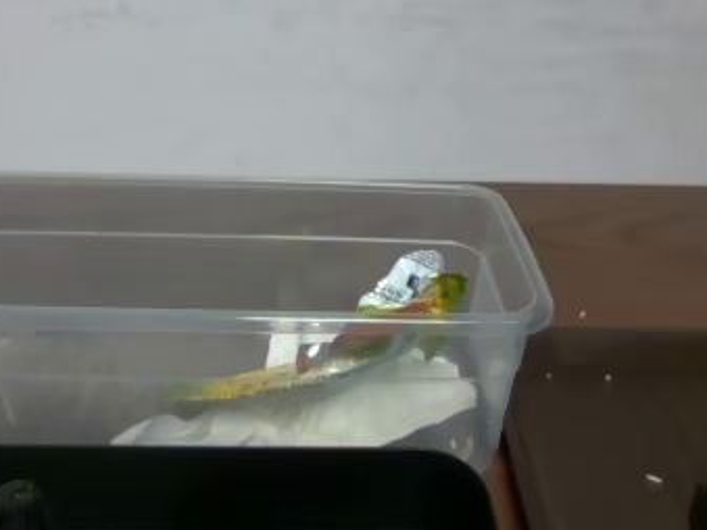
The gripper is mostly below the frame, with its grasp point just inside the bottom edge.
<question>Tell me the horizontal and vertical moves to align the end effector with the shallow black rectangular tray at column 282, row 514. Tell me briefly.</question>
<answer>It needs 38 millimeters left and 141 millimeters down.</answer>
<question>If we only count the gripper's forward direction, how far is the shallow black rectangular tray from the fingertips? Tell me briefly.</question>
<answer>Approximately 138 millimeters.</answer>
